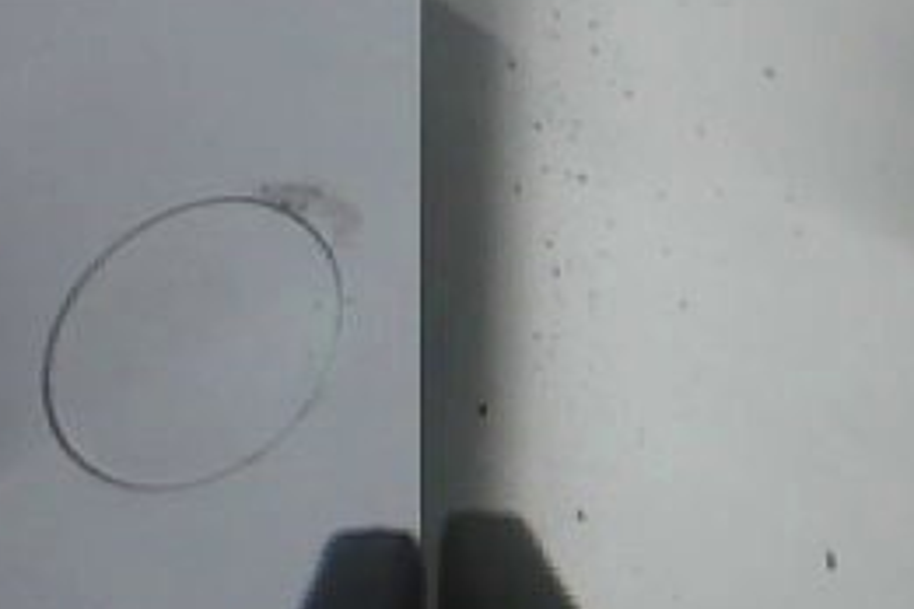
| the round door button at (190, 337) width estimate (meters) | 0.035 |
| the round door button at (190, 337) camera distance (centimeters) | 18.3 |
